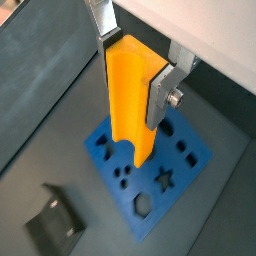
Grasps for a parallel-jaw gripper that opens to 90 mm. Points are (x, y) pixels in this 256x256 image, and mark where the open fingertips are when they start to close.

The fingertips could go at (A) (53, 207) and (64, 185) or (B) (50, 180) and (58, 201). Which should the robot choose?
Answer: A

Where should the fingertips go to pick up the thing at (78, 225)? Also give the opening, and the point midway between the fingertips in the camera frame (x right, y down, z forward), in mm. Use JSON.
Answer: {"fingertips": [[52, 205], [80, 204]], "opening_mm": 78, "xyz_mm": [-153, 150, 401]}

